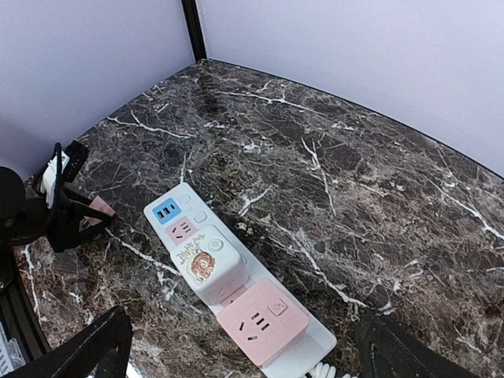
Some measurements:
(1) From the camera's view, which of the two is not the rightmost: the white power strip at (181,204) or the pink power strip at (263,320)? Return JSON.
Solution: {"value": "the white power strip"}
(2) Keeping the pink power strip at (263,320) visible while masking the white power strip at (181,204), from which side of the image should a card slide in: left or right? Return JSON.
Solution: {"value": "left"}
